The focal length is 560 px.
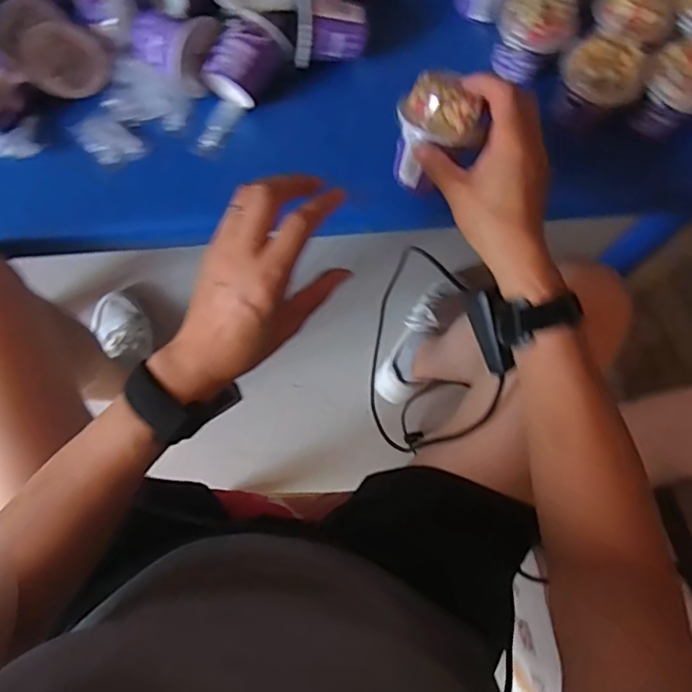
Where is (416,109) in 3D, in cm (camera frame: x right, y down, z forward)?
(5.4, -18.2, 42.5)

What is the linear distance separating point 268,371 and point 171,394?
61.8 centimetres

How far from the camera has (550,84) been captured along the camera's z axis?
21.09 inches

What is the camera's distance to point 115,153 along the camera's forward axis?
0.520 meters

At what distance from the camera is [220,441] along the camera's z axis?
96.1cm

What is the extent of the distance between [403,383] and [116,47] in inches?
22.70

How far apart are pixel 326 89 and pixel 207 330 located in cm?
33.4

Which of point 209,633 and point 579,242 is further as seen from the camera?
point 579,242

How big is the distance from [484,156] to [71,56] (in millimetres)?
394

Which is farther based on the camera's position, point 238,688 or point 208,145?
point 208,145

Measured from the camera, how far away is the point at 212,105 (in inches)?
20.90

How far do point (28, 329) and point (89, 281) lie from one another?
0.577 metres

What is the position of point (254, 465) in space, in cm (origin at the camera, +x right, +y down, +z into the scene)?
(-15.7, 20.6, 95.8)

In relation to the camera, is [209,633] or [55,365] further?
[55,365]

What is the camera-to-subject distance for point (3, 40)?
0.491m

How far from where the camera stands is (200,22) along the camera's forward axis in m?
0.486

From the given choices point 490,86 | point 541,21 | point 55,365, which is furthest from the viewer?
point 55,365

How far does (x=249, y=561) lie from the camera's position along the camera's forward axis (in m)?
0.431

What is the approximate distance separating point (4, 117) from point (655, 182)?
2.159 ft

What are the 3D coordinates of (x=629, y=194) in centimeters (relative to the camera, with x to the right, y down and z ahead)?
(32.2, -17.2, 62.8)

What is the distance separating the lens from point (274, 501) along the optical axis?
24.29 inches

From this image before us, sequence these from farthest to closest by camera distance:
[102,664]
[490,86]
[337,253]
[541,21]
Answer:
[337,253]
[541,21]
[490,86]
[102,664]

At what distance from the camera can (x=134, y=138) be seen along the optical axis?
1.731 ft
